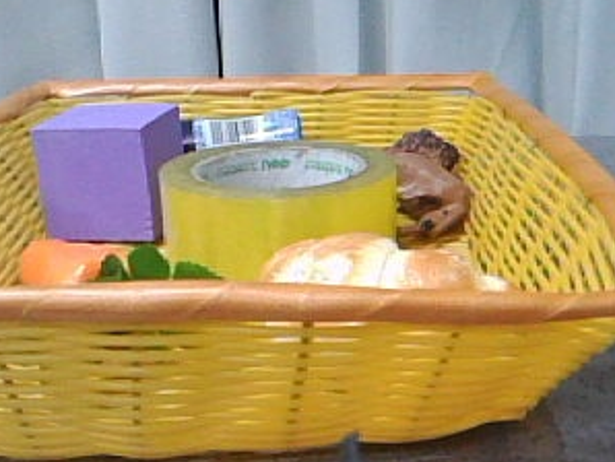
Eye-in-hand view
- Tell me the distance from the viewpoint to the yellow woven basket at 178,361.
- 10.9 in
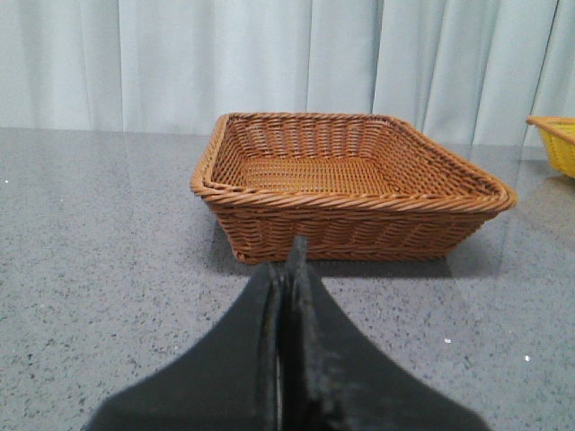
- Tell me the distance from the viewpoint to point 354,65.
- 29.3 in
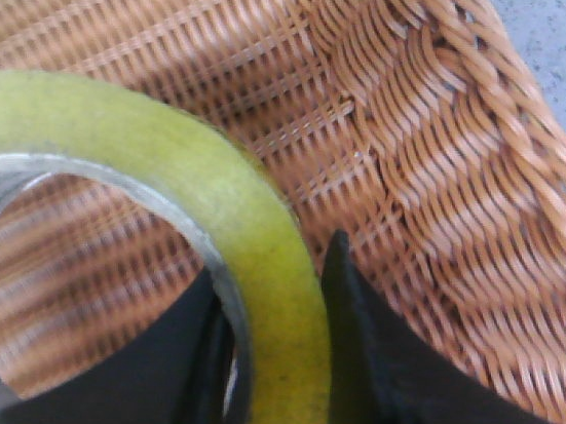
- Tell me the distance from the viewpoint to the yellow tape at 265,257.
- 3.8 in
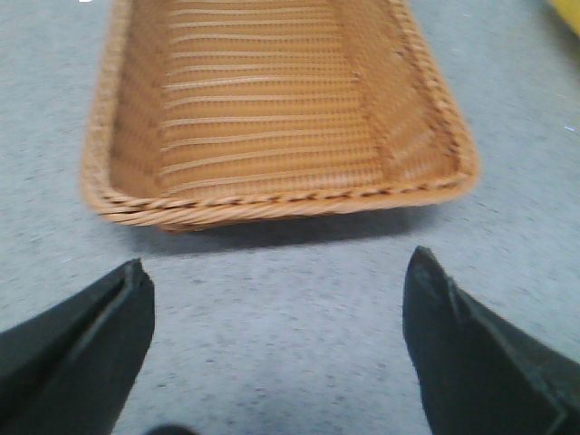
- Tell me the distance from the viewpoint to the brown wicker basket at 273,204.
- 9.8 in
